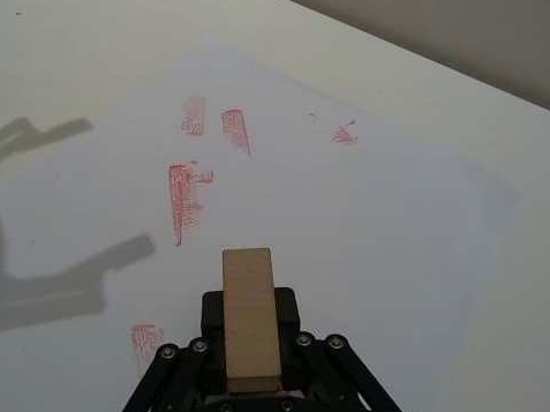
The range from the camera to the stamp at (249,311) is 154 millimeters.
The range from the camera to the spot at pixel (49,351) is 168 millimeters.
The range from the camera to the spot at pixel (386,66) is 290 millimeters.
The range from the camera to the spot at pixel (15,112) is 234 millimeters.
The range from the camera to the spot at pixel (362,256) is 210 millimeters.
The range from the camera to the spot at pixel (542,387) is 189 millimeters.
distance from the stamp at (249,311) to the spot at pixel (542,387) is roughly 124 millimeters
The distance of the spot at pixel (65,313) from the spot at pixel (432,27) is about 275 millimeters.
